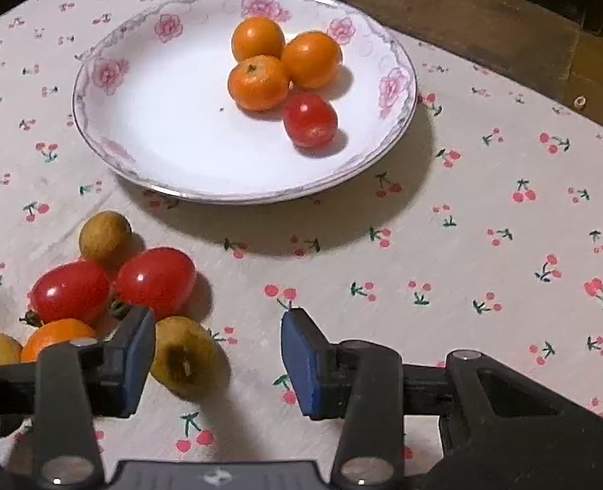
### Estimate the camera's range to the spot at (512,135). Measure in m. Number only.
0.276

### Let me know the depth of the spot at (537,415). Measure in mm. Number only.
76

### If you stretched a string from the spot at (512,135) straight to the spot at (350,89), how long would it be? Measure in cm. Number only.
10.0

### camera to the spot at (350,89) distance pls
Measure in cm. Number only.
28.7

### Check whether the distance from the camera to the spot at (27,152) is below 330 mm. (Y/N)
Y

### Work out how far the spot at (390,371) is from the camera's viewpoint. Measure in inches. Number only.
3.8

